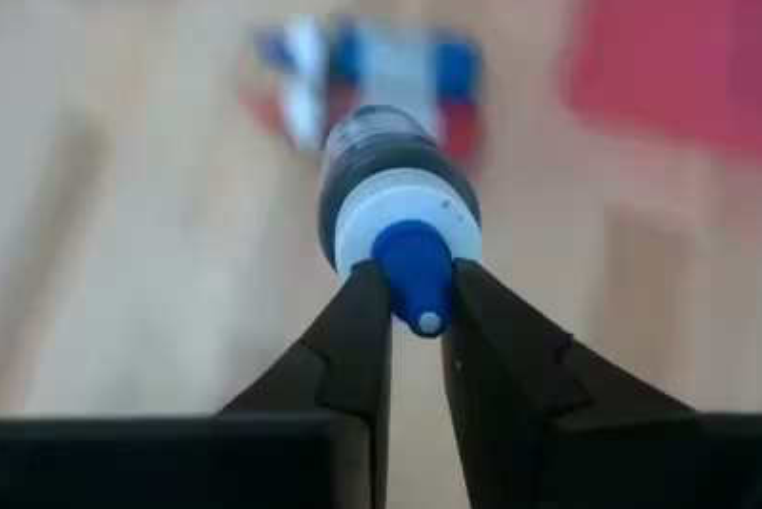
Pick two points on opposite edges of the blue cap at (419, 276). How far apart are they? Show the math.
Physical size ≈ 2.1 cm
Edges: (399, 224), (442, 332)
Size in the image = sqrt((442 - 399)^2 + (332 - 224)^2) = 116 px
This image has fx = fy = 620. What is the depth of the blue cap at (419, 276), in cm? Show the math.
Distance from the camera = focal length * physical size / size in the image = 620 * 2.1 / 116 = 11.2 cm
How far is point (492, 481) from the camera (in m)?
0.08
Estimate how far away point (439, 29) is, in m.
0.35
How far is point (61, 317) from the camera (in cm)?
31.3
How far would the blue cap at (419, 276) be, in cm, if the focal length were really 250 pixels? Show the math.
Distance from the camera = focal length * physical size / size in the image = 250 * 2.1 / 116 = 4.5 cm
